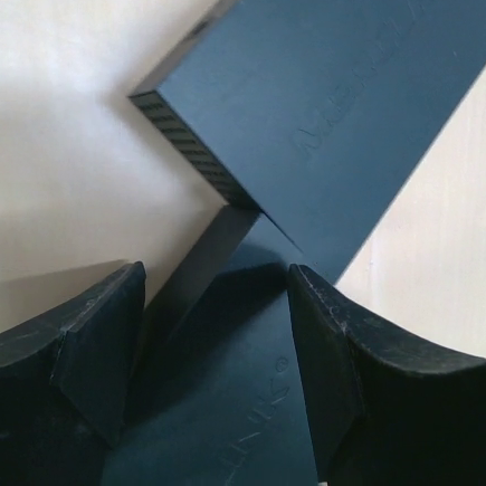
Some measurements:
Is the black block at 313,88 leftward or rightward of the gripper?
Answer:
Right
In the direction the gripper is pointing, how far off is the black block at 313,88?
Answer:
5 cm
